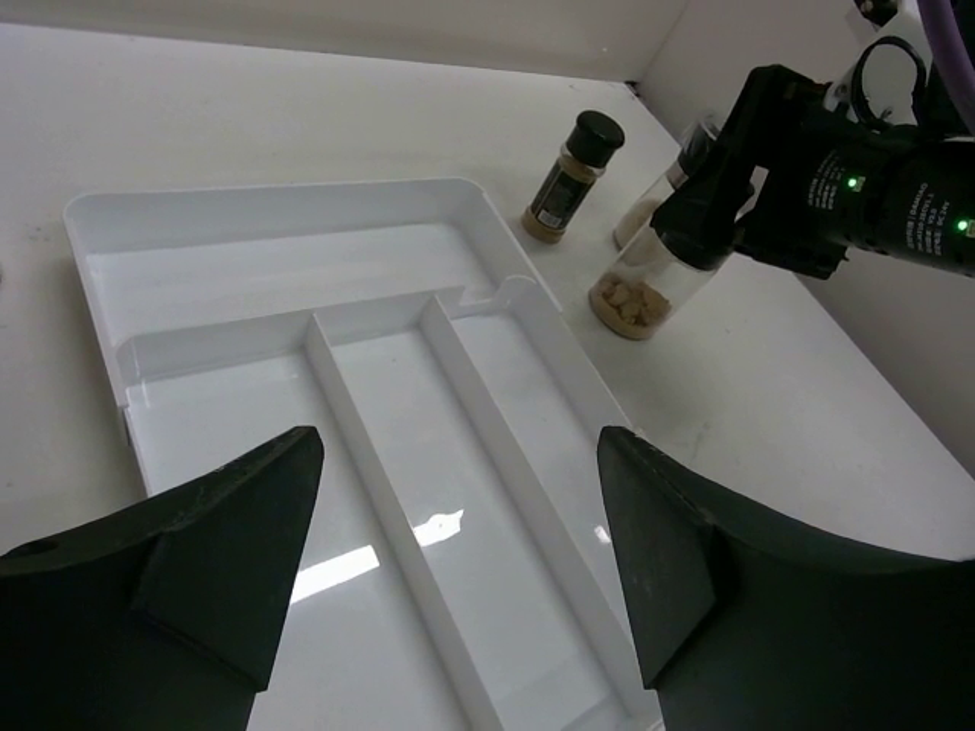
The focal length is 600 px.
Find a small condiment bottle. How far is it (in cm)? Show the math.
Pixel: (597, 137)
Edge pixels: (531, 235), (608, 118)
Apparent size = sqrt((608 - 531)^2 + (235 - 118)^2) = 140 px
Actual size ≈ 11.0 cm
Distance from the camera = focal length * actual size / apparent size = 600 * 11.0 / 140 = 47.1 cm
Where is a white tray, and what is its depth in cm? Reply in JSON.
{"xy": [428, 506], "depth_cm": 32.9}
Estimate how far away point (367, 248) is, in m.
0.42
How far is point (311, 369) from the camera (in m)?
0.35
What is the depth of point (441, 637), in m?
0.28
